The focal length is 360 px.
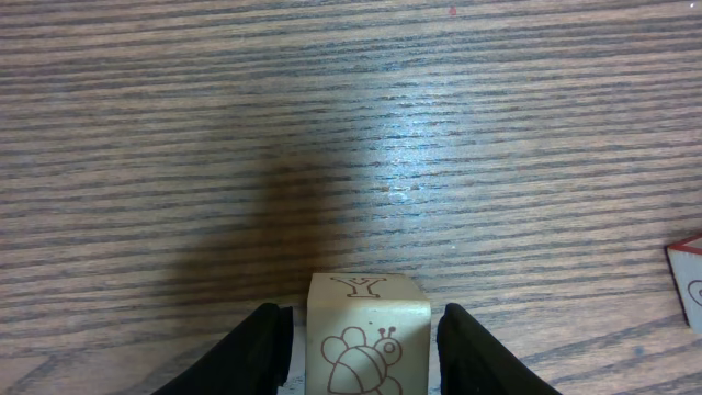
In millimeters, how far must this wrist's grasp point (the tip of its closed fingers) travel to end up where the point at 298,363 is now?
33

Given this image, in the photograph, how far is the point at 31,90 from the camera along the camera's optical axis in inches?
4.33

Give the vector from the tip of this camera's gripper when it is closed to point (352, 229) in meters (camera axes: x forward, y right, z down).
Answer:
(0.021, 0.001, -0.024)

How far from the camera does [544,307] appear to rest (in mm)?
120

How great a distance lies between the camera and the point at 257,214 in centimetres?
11.5

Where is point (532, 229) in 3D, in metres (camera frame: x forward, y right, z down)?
(0.119, 0.061, 0.011)

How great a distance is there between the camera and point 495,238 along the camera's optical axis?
11.9cm

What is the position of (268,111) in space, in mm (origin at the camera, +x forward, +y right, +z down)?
(114, -27, -28)

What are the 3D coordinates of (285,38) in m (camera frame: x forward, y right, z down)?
(0.113, -0.021, -0.051)

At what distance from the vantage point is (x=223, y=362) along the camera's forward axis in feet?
0.218

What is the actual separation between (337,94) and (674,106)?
11.4 cm

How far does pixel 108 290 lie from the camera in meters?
0.113

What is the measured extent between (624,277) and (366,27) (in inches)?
4.77

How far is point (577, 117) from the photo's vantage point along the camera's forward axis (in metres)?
0.119

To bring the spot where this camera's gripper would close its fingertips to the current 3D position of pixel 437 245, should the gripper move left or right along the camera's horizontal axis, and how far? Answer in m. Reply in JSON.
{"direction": "right", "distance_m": 0.029}

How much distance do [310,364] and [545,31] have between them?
125mm

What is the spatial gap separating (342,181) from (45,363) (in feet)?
0.366

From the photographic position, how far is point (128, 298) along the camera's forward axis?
4.47 inches

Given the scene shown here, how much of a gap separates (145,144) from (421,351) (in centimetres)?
10.2

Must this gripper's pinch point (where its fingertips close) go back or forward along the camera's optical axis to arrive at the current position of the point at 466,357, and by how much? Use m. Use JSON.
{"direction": "back", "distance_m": 0.025}

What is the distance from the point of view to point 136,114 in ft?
0.366

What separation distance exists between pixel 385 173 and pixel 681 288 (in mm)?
106
